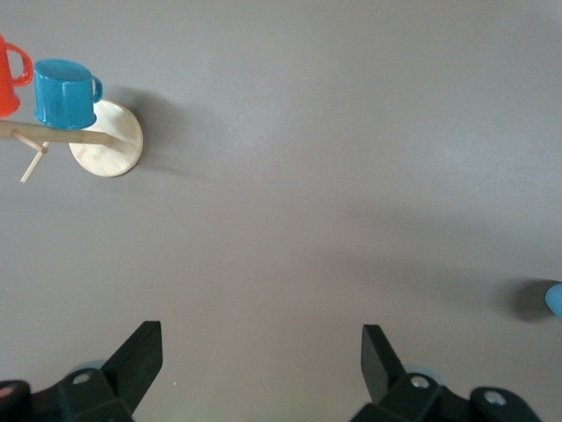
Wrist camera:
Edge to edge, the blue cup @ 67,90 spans nine centimetres.
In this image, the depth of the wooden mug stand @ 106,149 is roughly fifty-nine centimetres.
